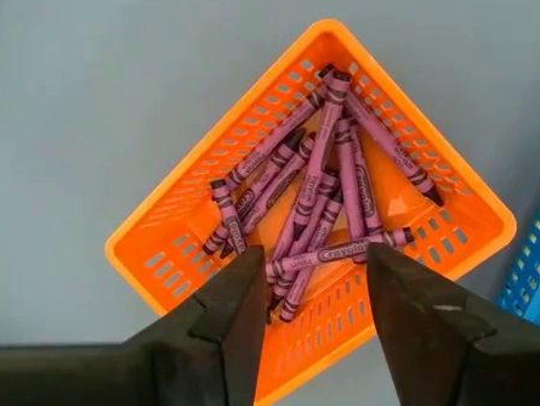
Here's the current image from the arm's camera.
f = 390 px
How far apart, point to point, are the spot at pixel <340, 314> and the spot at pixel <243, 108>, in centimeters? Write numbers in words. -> Eleven centimetres.
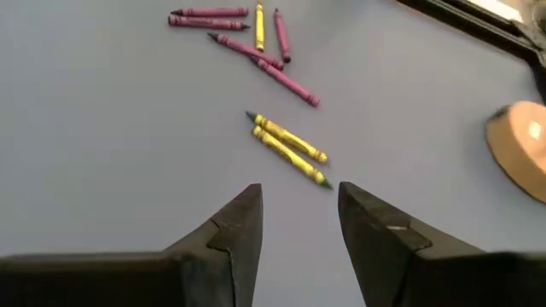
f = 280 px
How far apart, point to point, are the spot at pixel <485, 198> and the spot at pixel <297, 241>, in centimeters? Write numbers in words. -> Twenty-four centimetres.
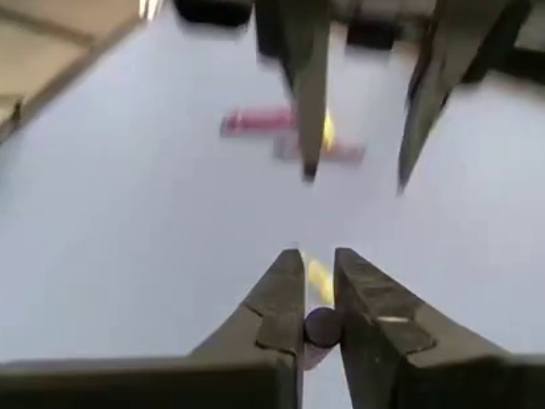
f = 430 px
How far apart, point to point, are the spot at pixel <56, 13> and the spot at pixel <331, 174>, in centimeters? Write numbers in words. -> Two hundred fourteen centimetres.
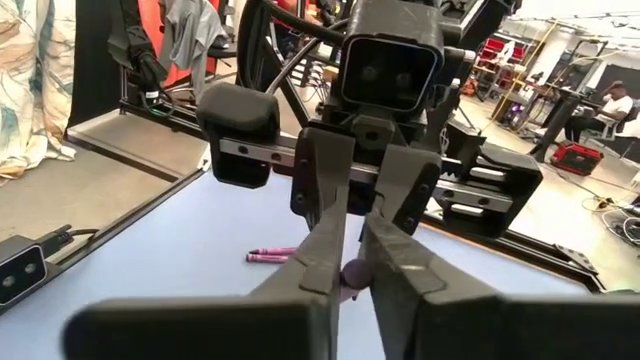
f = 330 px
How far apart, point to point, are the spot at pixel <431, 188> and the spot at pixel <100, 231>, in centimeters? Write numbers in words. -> Forty centimetres.
